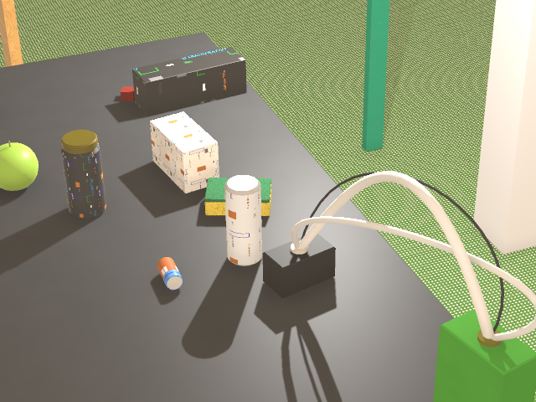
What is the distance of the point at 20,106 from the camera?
2.13 meters

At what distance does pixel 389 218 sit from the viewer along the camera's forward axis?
3418 millimetres

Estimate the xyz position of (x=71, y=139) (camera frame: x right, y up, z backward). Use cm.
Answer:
(-30.7, 9.6, -174.6)

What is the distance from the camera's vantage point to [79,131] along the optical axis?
176.9 cm

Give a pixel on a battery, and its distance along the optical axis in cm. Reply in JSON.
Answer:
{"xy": [170, 273], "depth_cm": 163.1}

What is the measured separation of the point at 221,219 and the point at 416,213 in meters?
1.73

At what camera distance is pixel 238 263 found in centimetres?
168.1

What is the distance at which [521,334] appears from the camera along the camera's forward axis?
4.129 feet

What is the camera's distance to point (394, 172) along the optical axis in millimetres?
1373

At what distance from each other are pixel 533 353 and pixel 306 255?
0.43m

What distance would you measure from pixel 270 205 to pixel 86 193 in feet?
0.96

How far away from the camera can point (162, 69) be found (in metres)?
2.10

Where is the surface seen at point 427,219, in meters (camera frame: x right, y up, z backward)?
(0.486, -0.057, -3.407)

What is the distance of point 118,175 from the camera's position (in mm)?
1915

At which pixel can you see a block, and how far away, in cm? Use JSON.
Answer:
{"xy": [127, 94], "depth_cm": 213.9}

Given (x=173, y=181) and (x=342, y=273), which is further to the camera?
(x=173, y=181)

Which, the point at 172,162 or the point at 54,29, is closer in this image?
the point at 172,162

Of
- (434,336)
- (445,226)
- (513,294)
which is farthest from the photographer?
(513,294)

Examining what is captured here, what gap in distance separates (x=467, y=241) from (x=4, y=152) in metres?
1.80
